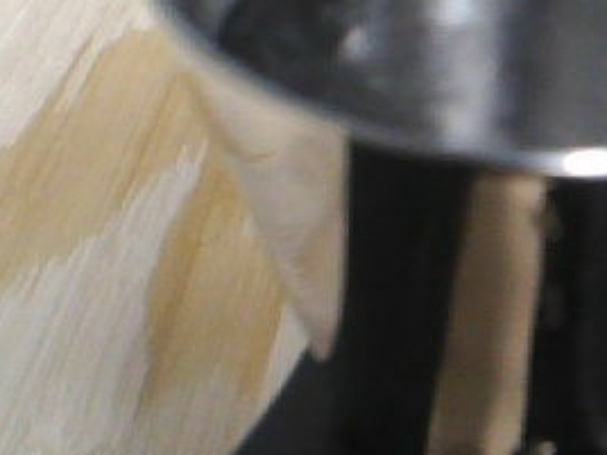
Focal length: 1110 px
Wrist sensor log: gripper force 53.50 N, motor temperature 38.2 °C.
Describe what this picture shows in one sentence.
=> A blurry close-up shows the curved rim of a shiny metal object above dark, upright shapes and a pale, tapering piece, with a streaky tan and whitish surface on the left.
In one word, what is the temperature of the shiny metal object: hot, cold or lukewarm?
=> Unknown
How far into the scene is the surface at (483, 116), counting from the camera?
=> around 11.6 cm
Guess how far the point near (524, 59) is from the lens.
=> around 11.4 cm
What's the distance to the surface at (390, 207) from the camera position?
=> around 6.9 cm
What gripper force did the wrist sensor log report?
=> 53.50 N
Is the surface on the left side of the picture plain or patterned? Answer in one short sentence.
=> It is patterned with streaky tan and whitish patches.
